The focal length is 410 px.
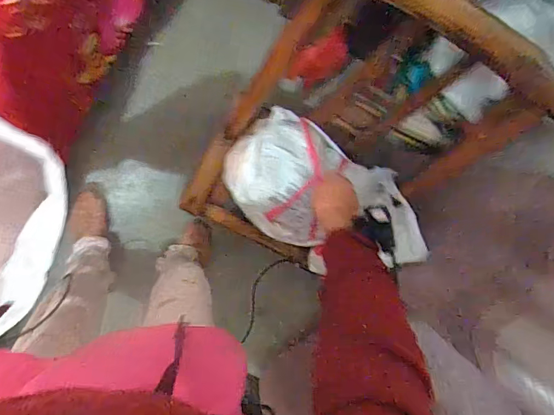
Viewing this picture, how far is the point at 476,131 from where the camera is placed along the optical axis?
2.329ft

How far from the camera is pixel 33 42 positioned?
713 millimetres

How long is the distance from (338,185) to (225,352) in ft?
0.941

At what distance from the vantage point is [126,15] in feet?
2.841

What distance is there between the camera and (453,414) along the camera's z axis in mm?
740

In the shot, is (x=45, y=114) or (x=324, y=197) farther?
(x=45, y=114)

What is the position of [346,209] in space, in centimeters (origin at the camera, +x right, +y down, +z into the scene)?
(10.5, 0.3, 62.0)

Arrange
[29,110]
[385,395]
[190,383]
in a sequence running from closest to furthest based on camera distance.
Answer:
1. [385,395]
2. [190,383]
3. [29,110]

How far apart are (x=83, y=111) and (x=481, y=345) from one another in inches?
36.18

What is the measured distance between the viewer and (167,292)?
0.659 meters

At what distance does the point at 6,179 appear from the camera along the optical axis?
567mm

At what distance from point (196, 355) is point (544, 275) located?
1.667ft

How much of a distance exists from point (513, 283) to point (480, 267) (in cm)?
6.2

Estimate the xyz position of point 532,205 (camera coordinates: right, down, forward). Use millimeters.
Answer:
(398, -3, 647)

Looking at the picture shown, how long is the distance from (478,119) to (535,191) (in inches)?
5.85

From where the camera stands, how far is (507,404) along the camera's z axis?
65.0cm

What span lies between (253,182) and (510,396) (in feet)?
1.741

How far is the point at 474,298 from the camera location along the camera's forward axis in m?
0.716

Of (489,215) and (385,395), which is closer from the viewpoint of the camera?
(385,395)

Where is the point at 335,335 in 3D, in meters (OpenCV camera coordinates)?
(0.067, 0.149, 0.475)

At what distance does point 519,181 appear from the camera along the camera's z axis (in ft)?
2.132

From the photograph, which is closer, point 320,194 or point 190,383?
point 190,383

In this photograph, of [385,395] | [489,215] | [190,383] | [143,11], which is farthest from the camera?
[143,11]
